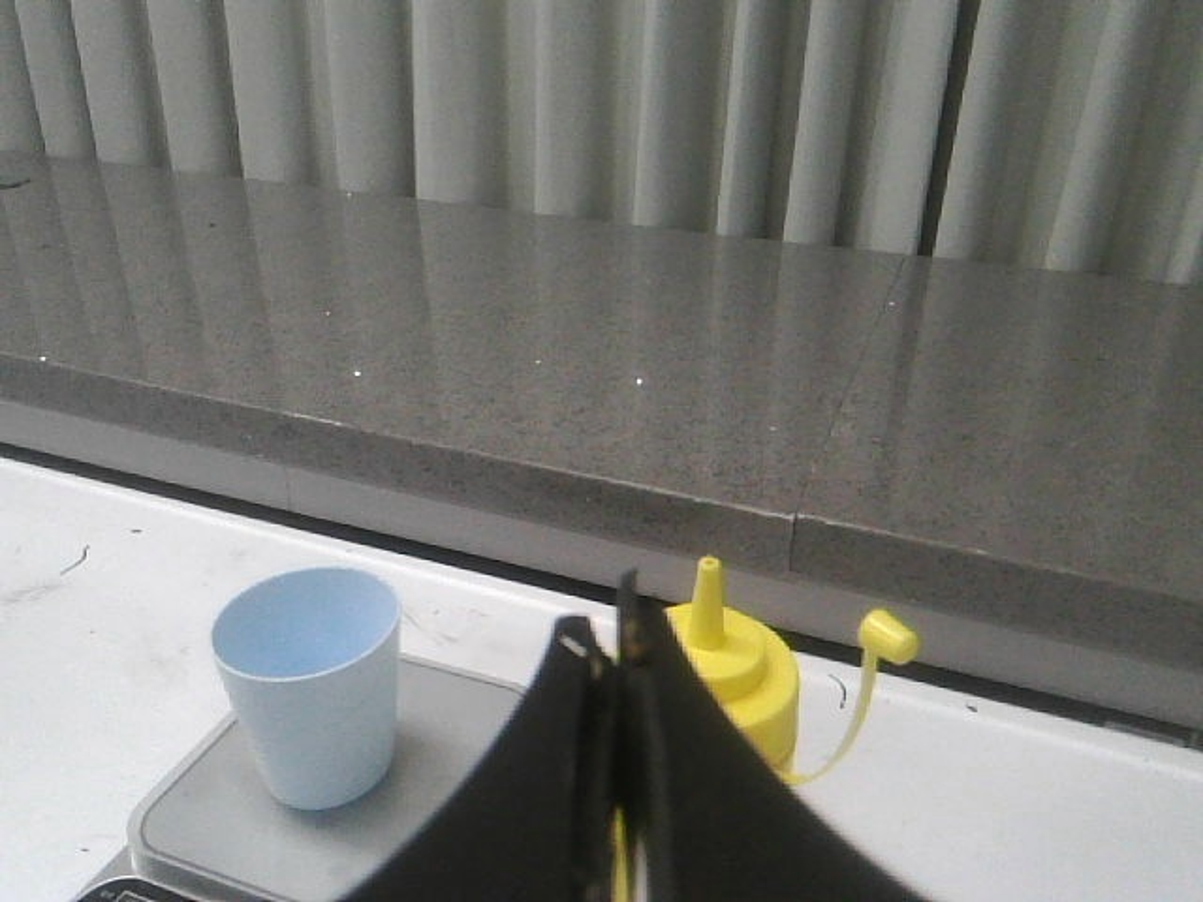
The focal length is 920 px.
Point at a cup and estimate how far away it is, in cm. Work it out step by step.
Pixel: (311, 683)
Opposite edges: (306, 568), (306, 812)
Apparent size = 812 - 568 = 244 px
Real size ≈ 10.2 cm
Distance from the camera = focal length * real size / apparent size = 920 * 10.2 / 244 = 38.5 cm
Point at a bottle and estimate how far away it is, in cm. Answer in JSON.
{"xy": [737, 683], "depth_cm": 28.2}
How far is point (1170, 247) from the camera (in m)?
0.985
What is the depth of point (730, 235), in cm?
113.2
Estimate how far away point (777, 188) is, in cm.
112.3
